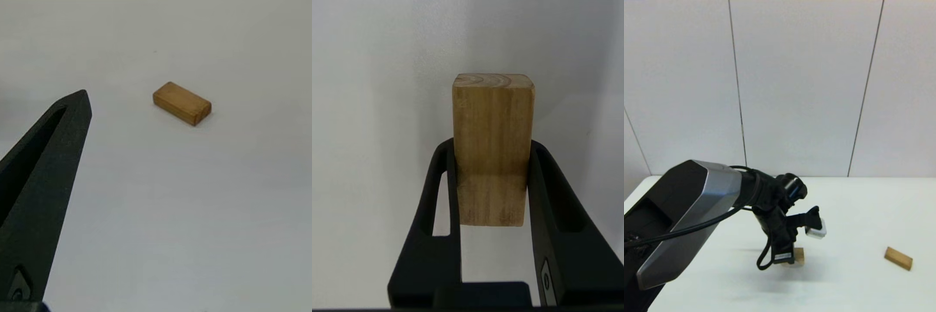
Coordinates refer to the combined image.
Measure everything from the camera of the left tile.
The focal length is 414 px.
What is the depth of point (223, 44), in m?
0.547
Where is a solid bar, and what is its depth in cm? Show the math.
Location: (182, 102)
Opposite edges: (156, 90), (206, 117)
Size in the image = √((206 − 156)² + (117 − 90)²) = 57 px
Actual size ≈ 6.2 cm
Distance = focal length × actual size / size in the image = 414 × 6.2 / 57 = 45.0 cm
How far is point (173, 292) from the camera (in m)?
0.300
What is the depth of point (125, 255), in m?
0.321
